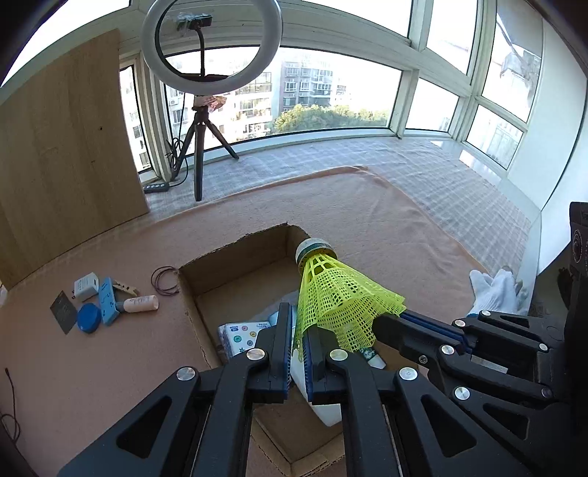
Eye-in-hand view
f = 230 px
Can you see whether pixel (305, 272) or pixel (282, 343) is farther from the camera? pixel (305, 272)
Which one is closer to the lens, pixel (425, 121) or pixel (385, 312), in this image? pixel (385, 312)
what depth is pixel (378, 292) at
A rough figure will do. approximately 11 cm
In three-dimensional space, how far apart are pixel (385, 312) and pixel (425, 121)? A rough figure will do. approximately 128 cm
